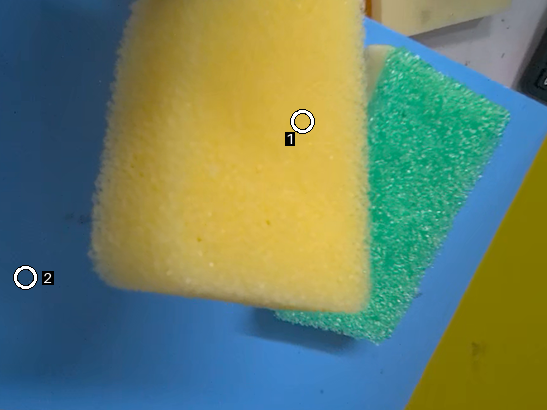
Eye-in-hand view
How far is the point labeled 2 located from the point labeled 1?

approx. 13.1 cm

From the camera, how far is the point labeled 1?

approx. 10.0 cm

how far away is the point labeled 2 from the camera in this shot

approx. 16.1 cm

